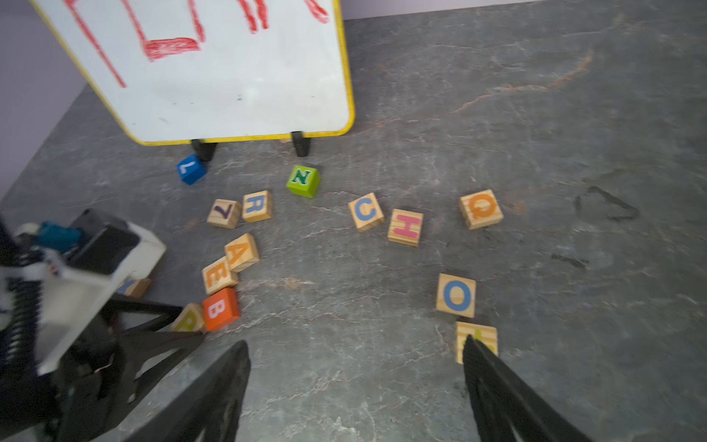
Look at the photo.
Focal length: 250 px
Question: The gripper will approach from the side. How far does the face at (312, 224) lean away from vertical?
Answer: 90 deg

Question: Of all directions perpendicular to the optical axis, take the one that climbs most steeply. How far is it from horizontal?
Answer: 25 deg

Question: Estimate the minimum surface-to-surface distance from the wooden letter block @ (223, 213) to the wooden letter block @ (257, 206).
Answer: 0.9 cm

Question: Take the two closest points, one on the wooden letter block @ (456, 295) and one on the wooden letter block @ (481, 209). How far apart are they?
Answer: 4.7 cm

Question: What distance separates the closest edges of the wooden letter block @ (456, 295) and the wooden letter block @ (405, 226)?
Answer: 3.4 cm

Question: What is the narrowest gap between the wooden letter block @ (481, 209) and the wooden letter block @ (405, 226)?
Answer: 3.8 cm

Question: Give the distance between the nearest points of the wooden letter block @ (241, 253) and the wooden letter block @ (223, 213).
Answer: 2.3 cm

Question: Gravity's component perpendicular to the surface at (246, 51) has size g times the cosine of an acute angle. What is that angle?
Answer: 67 deg

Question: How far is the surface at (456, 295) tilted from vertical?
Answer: 89 deg

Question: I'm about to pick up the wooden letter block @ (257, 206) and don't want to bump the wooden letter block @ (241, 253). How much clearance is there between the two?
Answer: 1.8 cm

